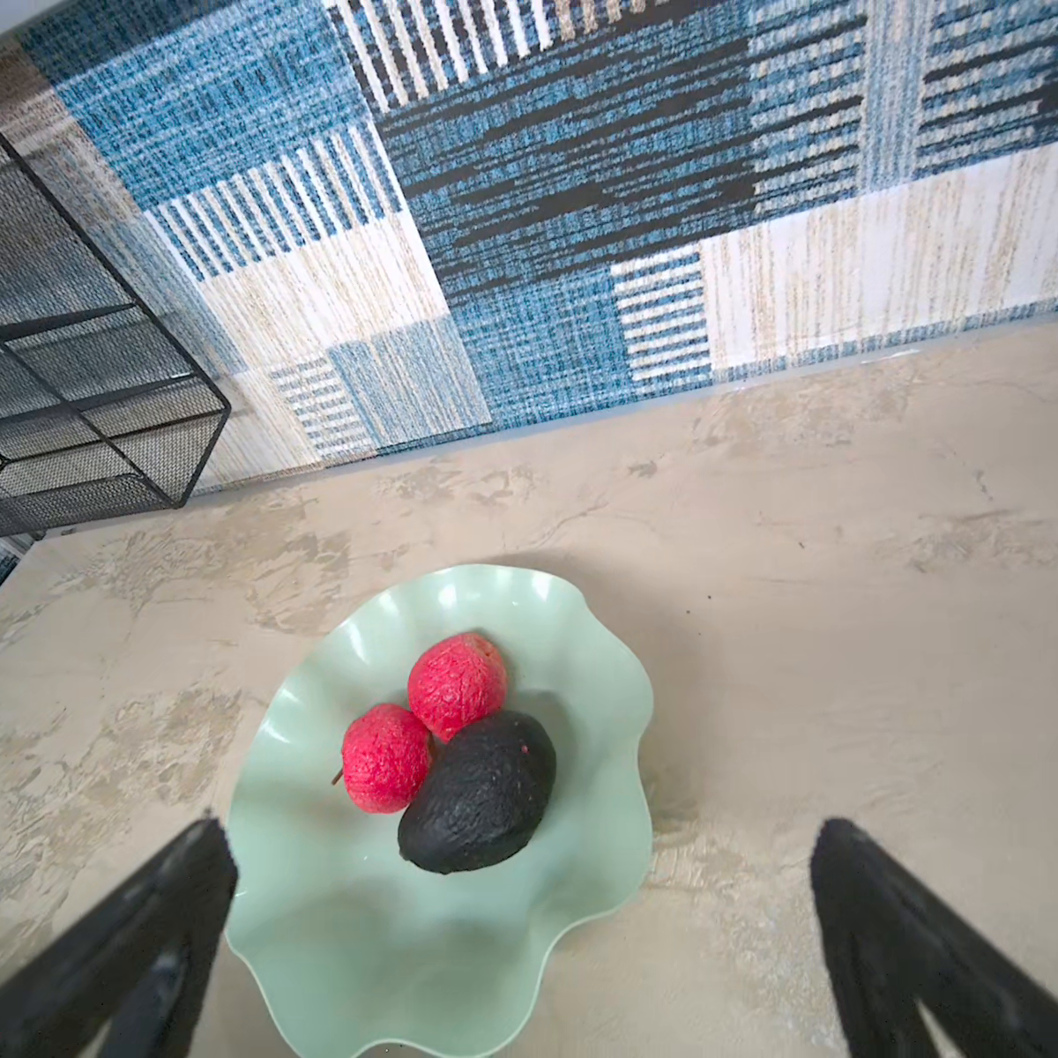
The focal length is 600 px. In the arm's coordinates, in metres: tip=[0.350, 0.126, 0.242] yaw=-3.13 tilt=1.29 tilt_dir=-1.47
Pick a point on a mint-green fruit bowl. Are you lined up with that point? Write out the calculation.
Mint-green fruit bowl: pixel (386, 953)
Spot straight below the gripper: below the image
Offset right in the image ≈ -0.138 m
Offset up in the image ≈ 0.042 m
Image right, in the arm's axes = (cos(yaw), sin(yaw)) = (cos(-3.13), sin(-3.13)) = (-1.000, -0.012)
Image up, in the arm's axes = (-sin(yaw), cos(yaw)) = (0.012, -1.000)
Move = offset right × image right + offset up × image up = -0.138 × (-1.000, -0.012) + 0.042 × (0.012, -1.000) = (0.139, -0.040) m
New position = tip + move = (0.350, 0.126) + (0.139, -0.040) = (0.489, 0.086) m
Length of the move = √(0.139² + (-0.040)²) = 0.145 m
Lined up (within 0.02 m)? 0.145 ≥ 0.02, so no
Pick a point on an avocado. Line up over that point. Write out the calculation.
Avocado: pixel (474, 813)
Spot straight below the gripper: below the image
Offset right in the image ≈ -0.080 m
Offset up in the image ≈ 0.084 m
Image right, in the arm's axes = (cos(yaw), sin(yaw)) = (cos(-3.13), sin(-3.13)) = (-1.000, -0.012)
Image up, in the arm's axes = (-sin(yaw), cos(yaw)) = (0.012, -1.000)
Move = offset right × image right + offset up × image up = -0.080 × (-1.000, -0.012) + 0.084 × (0.012, -1.000) = (0.081, -0.083) m
New position = tip + move = (0.350, 0.126) + (0.081, -0.083) = (0.431, 0.043) m
Length of the move = √(0.081² + (-0.083)²) = 0.116 m
Lined up before the move (within 0.02 m)? 0.116 ≥ 0.02, so no
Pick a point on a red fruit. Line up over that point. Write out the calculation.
Red fruit: pixel (457, 681)
Spot straight below the gripper: below the image
Offset right in the image ≈ -0.091 m
Offset up in the image ≈ 0.151 m
Image right, in the arm's axes = (cos(yaw), sin(yaw)) = (cos(-3.13), sin(-3.13)) = (-1.000, -0.012)
Image up, in the arm's axes = (-sin(yaw), cos(yaw)) = (0.012, -1.000)
Move = offset right × image right + offset up × image up = -0.091 × (-1.000, -0.012) + 0.151 × (0.012, -1.000) = (0.093, -0.150) m
New position = tip + move = (0.350, 0.126) + (0.093, -0.150) = (0.443, -0.024) m
Length of the move = √(0.093² + (-0.150)²) = 0.176 m
Lined up before the move (within 0.02 m)? 0.176 ≥ 0.02, so no
